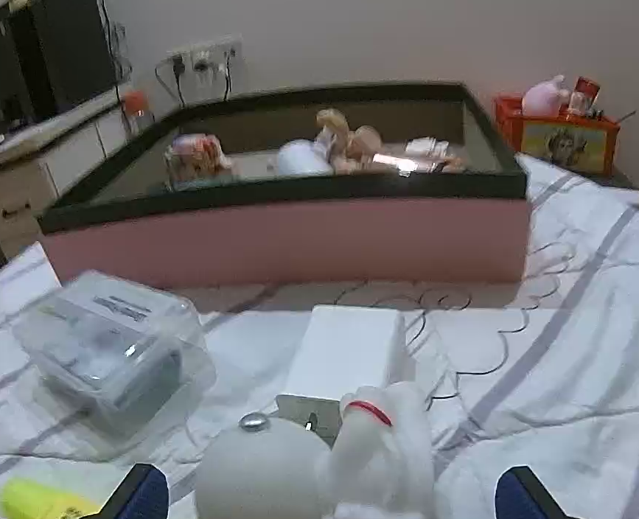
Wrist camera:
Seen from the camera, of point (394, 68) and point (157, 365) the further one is point (394, 68).
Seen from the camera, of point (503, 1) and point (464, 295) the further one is point (503, 1).
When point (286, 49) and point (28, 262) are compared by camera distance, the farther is point (286, 49).
